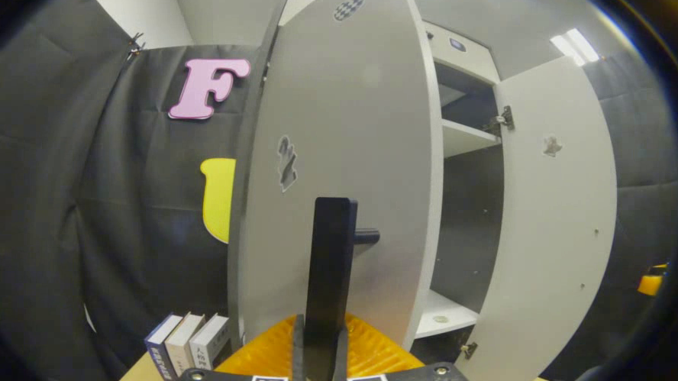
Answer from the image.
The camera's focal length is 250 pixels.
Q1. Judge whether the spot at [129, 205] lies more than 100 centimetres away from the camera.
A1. no

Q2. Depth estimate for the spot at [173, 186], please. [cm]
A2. 62.2 centimetres

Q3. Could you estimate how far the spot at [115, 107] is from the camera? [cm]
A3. 53.0 centimetres

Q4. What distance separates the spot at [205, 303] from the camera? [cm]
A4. 64.0 centimetres

